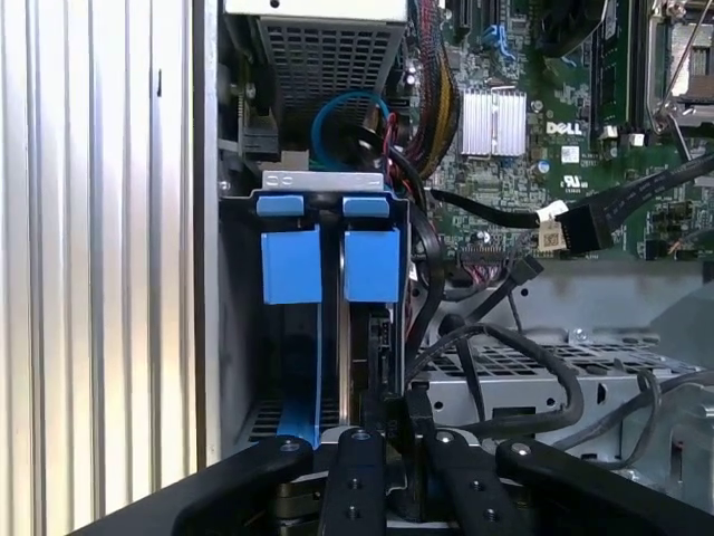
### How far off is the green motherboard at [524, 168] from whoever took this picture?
Looks like 30.5 centimetres.

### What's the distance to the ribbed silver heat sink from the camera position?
Close to 29.5 centimetres.

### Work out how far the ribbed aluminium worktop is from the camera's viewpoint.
The depth is 30.3 centimetres.

